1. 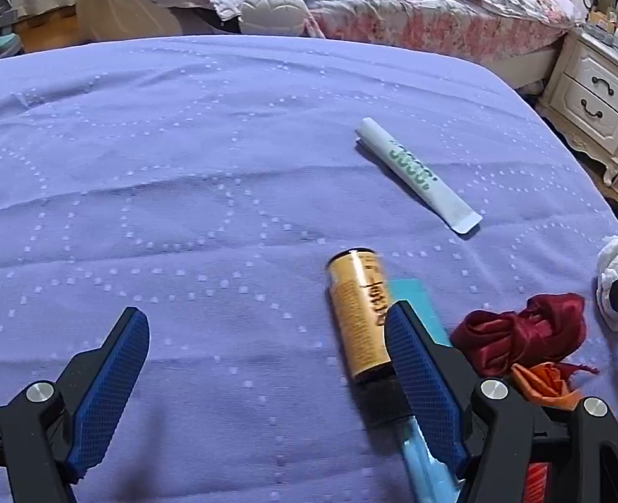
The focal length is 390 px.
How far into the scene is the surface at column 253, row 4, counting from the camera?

17.1 inches.

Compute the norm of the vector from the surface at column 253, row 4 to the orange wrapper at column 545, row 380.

20.2 inches.

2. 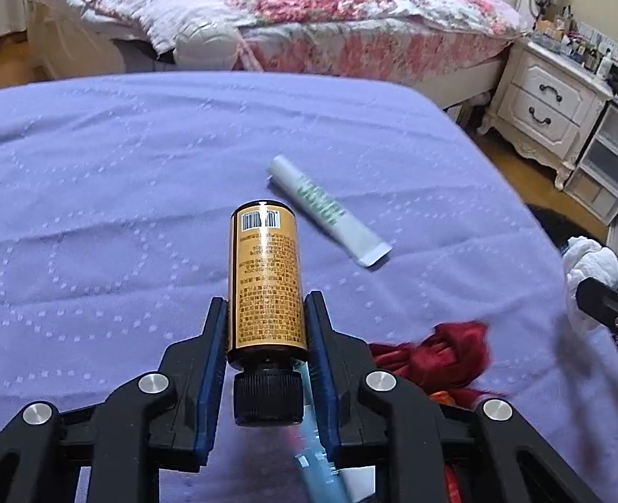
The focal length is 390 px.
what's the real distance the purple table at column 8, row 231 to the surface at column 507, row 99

76.6 inches.

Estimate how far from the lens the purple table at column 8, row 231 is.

7.2 inches.

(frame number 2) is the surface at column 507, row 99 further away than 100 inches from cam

No.

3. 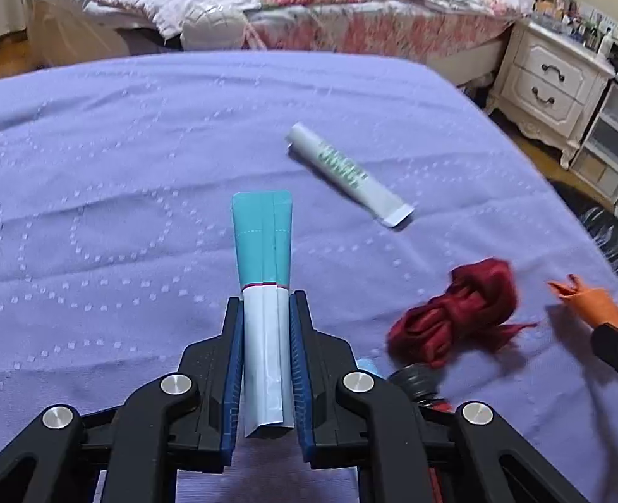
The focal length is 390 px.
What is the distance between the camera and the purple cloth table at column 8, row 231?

6.7 inches.

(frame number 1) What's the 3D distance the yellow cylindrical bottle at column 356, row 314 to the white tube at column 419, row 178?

4.1 inches.

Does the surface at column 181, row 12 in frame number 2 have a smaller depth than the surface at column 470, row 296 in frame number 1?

No.

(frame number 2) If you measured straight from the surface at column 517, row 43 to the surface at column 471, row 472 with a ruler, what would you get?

75.1 inches.

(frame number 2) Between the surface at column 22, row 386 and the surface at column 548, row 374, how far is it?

10.8 inches.

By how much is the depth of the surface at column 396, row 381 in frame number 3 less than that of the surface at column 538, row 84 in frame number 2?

51.2 inches.

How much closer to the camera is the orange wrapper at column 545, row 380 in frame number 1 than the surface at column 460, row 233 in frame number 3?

4.1 inches.

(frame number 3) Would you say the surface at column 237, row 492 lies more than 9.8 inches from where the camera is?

No.

